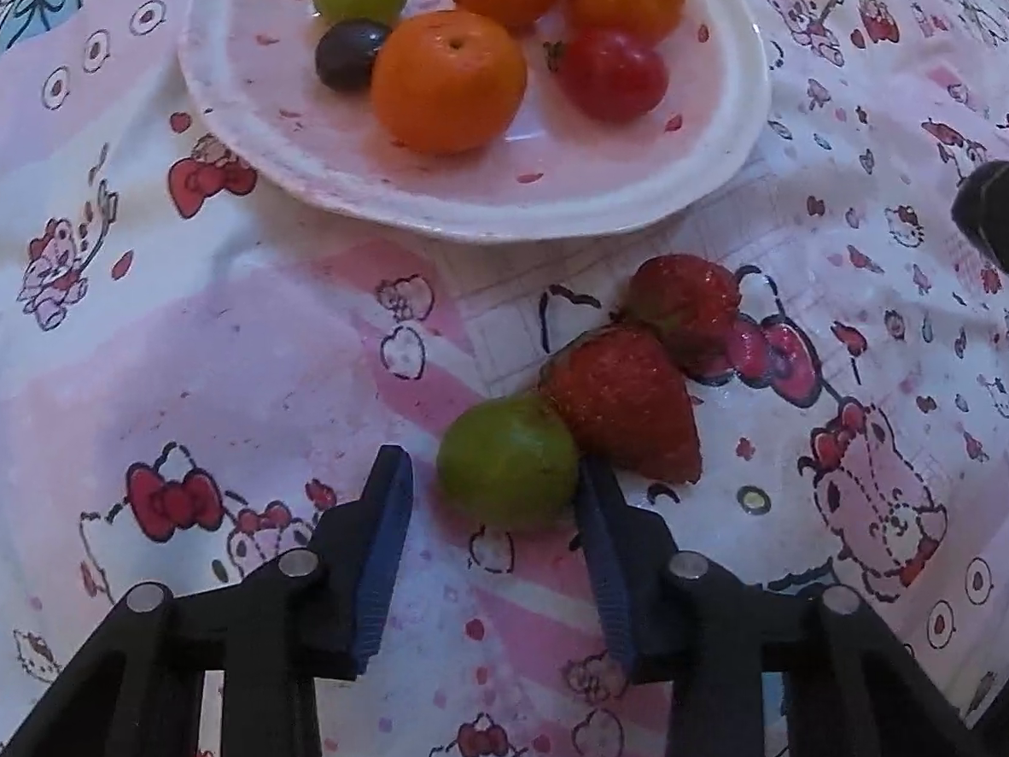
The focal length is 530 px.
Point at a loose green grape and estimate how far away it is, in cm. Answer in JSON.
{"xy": [509, 459], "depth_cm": 10.9}
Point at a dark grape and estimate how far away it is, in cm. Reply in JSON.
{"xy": [349, 54], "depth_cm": 13.9}
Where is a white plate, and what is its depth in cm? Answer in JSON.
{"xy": [710, 159], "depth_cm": 13.6}
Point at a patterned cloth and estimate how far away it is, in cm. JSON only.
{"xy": [61, 296], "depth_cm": 11.6}
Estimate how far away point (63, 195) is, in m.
0.126
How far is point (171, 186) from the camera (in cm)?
12.3
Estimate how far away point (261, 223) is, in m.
0.122
